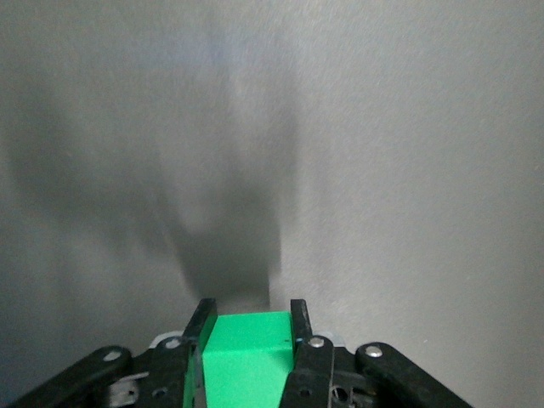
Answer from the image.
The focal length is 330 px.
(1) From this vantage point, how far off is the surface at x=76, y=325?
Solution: 0.181 metres
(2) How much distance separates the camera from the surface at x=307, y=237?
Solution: 0.183 metres
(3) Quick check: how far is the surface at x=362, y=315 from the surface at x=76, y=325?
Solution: 0.164 metres
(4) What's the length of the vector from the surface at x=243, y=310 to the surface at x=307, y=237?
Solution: 0.056 metres
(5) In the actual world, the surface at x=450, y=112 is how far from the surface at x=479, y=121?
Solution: 0.018 metres
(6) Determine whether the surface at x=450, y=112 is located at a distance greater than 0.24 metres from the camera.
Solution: no
